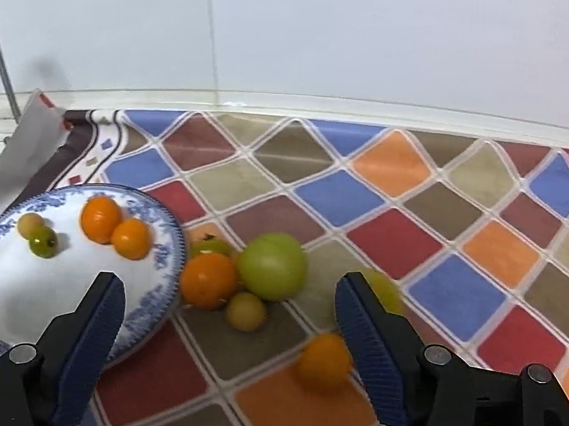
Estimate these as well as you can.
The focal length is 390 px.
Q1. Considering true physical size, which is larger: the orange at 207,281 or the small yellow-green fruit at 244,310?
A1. The orange.

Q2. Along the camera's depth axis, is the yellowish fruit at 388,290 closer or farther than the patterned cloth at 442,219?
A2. Closer.

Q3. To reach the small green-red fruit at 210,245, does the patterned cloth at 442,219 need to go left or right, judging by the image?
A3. Left.

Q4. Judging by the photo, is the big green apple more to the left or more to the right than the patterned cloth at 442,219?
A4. Left.

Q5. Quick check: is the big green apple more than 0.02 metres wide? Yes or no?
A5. Yes.

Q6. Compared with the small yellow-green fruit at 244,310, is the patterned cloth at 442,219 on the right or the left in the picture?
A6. Right.

